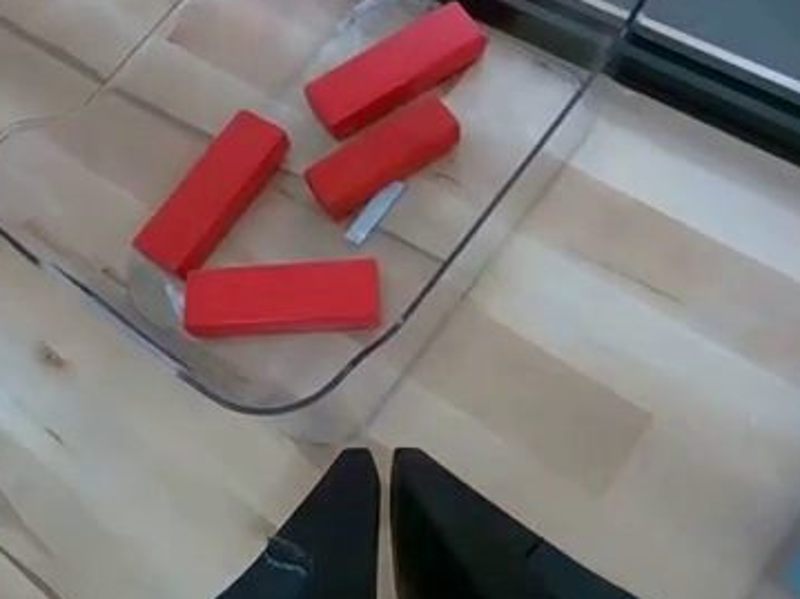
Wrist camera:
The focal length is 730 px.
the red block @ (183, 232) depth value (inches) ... 13.8
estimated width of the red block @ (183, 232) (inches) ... 1.3
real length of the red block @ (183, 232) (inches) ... 3.5
